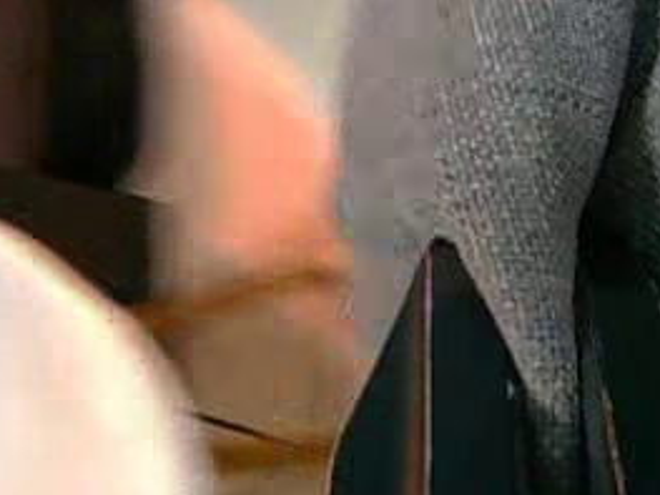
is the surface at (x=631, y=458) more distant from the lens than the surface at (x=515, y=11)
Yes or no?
No.
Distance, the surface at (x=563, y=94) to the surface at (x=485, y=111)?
0.3 in.
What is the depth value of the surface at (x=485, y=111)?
3.9 in.
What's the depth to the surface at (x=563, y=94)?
3.8 in.
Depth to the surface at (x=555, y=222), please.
3.7 in.
